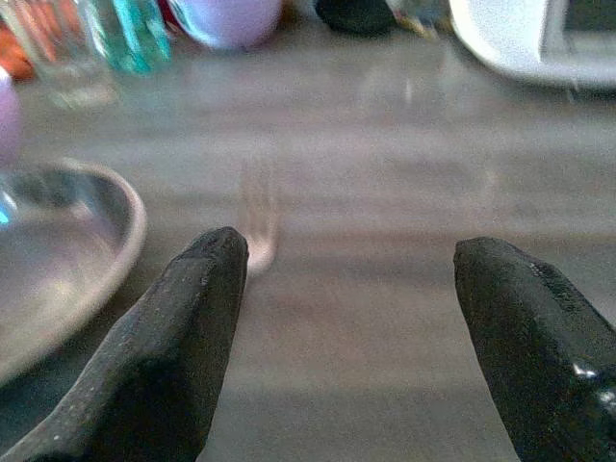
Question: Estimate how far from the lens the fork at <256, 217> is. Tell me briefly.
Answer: The camera is separated from the fork at <256, 217> by 19.1 cm.

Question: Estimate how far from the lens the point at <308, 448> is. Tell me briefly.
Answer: The camera is separated from the point at <308, 448> by 11.2 cm.

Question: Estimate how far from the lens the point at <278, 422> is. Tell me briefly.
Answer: The camera is separated from the point at <278, 422> by 11.8 cm.

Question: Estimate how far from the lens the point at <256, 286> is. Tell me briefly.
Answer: The camera is separated from the point at <256, 286> by 16.0 cm.

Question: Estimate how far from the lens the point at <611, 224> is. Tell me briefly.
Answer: The camera is separated from the point at <611, 224> by 17.6 cm.

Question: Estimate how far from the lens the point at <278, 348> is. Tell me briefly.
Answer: The camera is separated from the point at <278, 348> by 13.7 cm.

